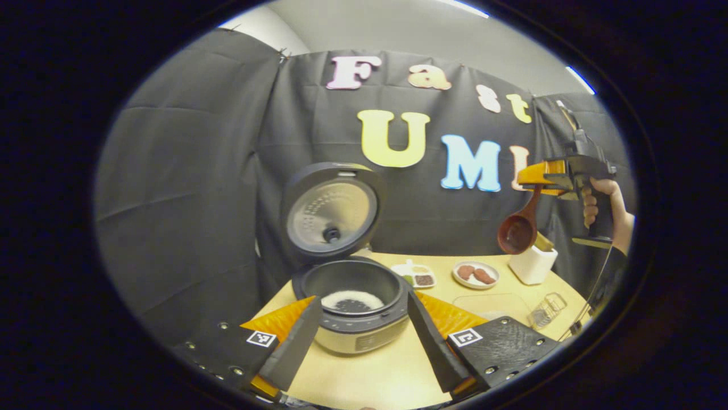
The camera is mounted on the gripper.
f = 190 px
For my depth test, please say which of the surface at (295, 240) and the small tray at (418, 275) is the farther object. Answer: the small tray at (418, 275)
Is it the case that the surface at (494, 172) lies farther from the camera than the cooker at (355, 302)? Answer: yes
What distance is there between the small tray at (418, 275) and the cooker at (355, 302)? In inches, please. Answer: 12.2 in
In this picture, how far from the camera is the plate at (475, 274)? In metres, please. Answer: 0.596 m
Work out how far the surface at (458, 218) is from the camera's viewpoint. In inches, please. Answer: 34.8 in
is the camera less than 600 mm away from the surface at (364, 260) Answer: yes
